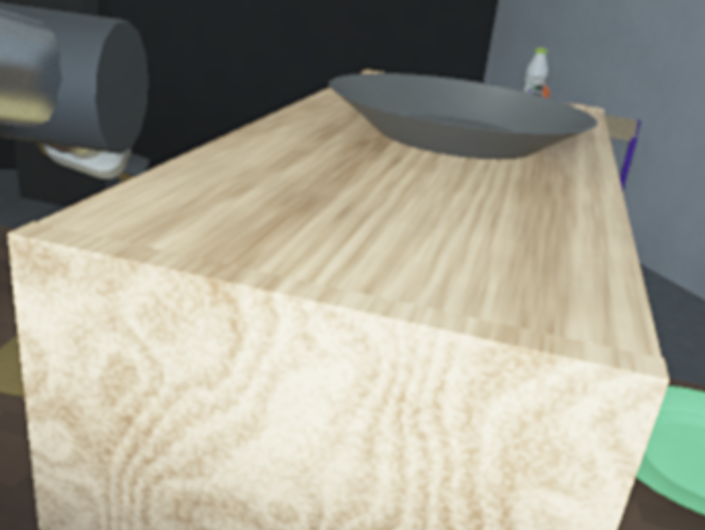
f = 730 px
The actual distance between point <638, 528> and point <405, 160> is close to 35.6 centimetres.
In camera coordinates, point <313, 418> has a depth of 25.2 centimetres.
By my estimate, point <638, 528> is 55.4 centimetres from the camera.
Weighing point <458, 265> against point <464, 414> for camera distance, the nearer is point <464, 414>.
Between point <372, 367> and point <303, 238>, the more distant from the lens is point <303, 238>.
